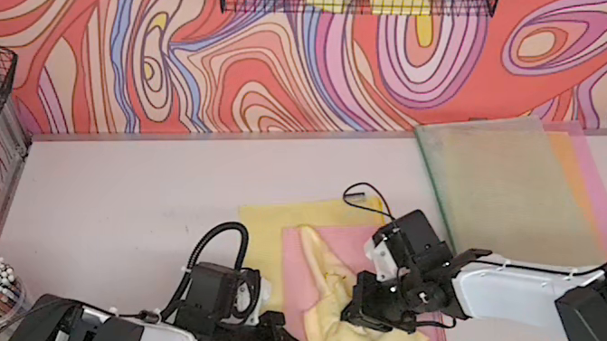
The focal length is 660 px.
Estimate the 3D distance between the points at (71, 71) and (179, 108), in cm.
19.6
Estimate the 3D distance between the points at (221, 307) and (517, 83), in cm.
69.5
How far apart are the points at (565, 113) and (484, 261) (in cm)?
63.6
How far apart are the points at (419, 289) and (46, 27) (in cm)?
75.1
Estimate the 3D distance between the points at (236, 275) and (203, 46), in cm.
47.1
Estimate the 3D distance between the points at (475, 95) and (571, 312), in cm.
72.2
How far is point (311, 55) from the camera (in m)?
1.147
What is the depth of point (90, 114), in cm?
123.0
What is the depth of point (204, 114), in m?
1.229
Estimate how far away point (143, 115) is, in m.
1.229
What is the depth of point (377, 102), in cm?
122.5
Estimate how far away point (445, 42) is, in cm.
113.0
